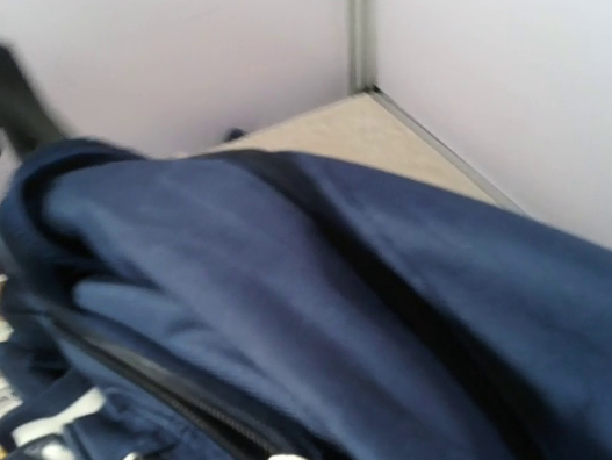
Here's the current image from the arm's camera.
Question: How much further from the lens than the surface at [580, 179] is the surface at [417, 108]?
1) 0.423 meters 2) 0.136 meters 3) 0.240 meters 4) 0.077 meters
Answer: 3

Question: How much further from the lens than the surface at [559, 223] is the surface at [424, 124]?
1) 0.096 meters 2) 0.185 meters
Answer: 2

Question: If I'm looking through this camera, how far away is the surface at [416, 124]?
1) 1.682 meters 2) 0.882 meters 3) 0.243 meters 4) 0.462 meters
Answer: 2

